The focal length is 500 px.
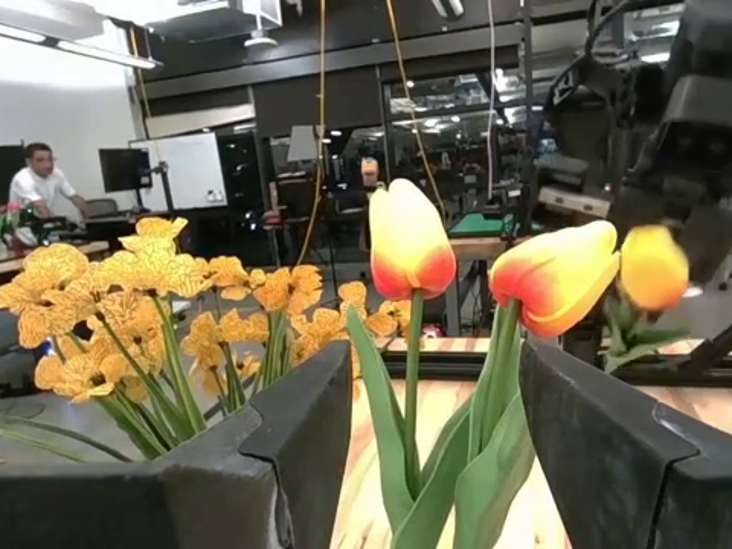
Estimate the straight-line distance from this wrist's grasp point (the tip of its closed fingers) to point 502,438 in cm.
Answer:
7.3

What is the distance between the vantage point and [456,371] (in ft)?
2.56

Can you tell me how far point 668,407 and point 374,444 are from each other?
582 mm

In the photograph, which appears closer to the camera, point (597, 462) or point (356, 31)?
point (597, 462)

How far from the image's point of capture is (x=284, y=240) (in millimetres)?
4943

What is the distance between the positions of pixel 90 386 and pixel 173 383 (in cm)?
3.4

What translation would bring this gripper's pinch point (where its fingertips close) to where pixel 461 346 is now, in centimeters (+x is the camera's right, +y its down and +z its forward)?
(15.8, 11.1, 78.2)

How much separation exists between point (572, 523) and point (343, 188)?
4.71 meters

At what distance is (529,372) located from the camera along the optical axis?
0.320 feet

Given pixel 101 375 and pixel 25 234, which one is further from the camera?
pixel 25 234

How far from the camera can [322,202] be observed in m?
4.68

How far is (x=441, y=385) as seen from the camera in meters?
0.76

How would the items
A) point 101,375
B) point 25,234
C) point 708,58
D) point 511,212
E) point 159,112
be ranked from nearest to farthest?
point 101,375, point 708,58, point 511,212, point 25,234, point 159,112

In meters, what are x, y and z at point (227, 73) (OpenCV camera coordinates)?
(-1.383, -2.021, 5.047)

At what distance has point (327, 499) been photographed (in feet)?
0.27

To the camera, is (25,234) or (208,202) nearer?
(25,234)

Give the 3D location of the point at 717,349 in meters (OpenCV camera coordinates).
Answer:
(0.482, 0.103, 0.646)

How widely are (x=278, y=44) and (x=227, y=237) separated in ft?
6.59

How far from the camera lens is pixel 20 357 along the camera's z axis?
3.26 metres

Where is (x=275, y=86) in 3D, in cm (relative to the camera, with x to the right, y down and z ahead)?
(-89.3, -187.0, 495.5)

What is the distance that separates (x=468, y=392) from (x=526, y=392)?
65.8cm

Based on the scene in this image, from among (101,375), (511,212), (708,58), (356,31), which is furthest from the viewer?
(356,31)

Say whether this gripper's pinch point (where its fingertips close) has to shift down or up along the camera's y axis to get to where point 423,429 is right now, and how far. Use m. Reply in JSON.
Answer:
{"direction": "down", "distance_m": 0.182}

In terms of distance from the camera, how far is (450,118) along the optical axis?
4.60 m

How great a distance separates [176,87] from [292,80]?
1.26m

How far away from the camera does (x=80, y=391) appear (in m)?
0.21

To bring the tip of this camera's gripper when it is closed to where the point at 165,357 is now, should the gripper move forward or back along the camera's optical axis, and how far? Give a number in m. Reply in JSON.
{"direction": "forward", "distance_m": 0.126}
